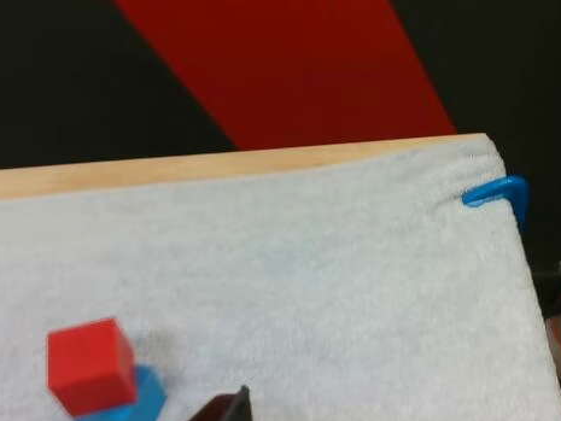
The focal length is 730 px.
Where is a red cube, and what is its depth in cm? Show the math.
Position in the image: (92, 375)
Endpoints: (80, 326), (99, 409)
Size in pixels = sqrt((99 - 80)**2 + (409 - 326)**2) = 85 px
Real size ~ 5.1 cm
Distance = focal length * real size / size in pixels = 730 * 5.1 / 85 = 43.8 cm
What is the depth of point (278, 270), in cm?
55.8
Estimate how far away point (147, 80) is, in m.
0.916
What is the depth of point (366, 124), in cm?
101.2
